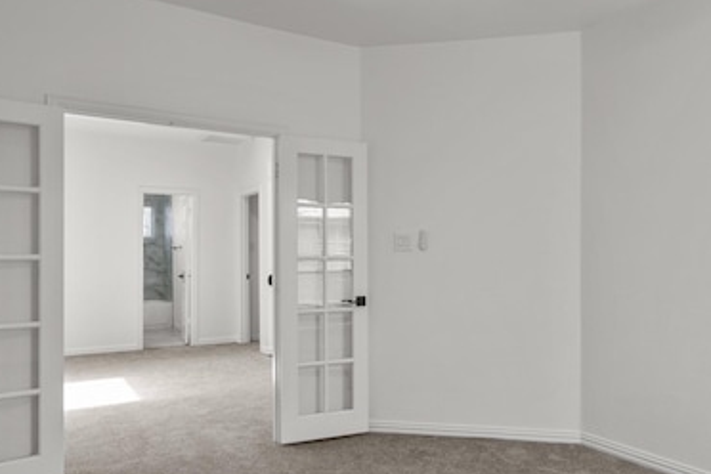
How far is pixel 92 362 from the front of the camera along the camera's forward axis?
23.9ft

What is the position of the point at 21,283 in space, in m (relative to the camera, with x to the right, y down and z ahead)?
(-1.69, 0.24, 3.52)

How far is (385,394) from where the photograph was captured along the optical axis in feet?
14.4

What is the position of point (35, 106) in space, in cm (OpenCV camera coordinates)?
(-160, -66, 346)

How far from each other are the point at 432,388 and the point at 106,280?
198 inches

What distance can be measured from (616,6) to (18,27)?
3.25 m

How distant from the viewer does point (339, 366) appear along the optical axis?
14.3 feet

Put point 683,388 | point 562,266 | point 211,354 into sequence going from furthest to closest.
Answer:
1. point 211,354
2. point 562,266
3. point 683,388

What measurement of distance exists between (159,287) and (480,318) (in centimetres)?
803

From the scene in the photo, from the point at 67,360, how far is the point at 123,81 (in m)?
4.68

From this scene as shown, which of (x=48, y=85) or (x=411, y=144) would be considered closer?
(x=48, y=85)

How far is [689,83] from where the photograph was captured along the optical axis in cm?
333

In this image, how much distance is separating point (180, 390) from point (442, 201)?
298 cm

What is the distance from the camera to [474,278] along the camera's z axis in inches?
166

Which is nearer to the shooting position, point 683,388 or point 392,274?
point 683,388

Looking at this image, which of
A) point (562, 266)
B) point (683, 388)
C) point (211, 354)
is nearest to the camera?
point (683, 388)

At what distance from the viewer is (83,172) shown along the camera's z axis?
7870 millimetres

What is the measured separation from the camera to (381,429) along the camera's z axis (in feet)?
14.3

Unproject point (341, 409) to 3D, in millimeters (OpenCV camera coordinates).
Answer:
(-82, 1161, 4354)

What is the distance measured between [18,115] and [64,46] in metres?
0.48

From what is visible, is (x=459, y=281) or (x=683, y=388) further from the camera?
(x=459, y=281)

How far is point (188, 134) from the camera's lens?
26.0 ft

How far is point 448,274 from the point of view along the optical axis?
14.0 feet
